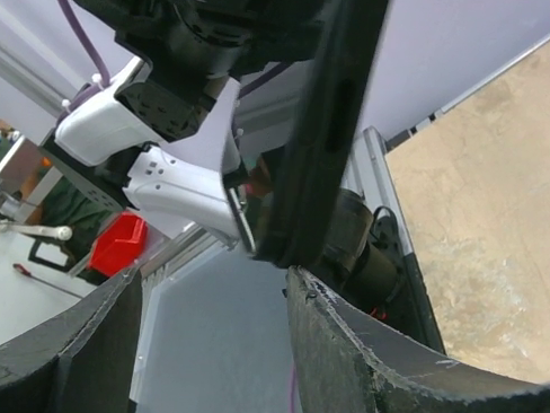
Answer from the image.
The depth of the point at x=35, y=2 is 70 cm.
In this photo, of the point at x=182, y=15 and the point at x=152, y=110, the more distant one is the point at x=152, y=110.
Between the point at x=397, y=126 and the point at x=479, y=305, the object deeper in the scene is the point at x=397, y=126.
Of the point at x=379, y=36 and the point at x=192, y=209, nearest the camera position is the point at x=379, y=36.
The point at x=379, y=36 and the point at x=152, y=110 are 25 cm apart.
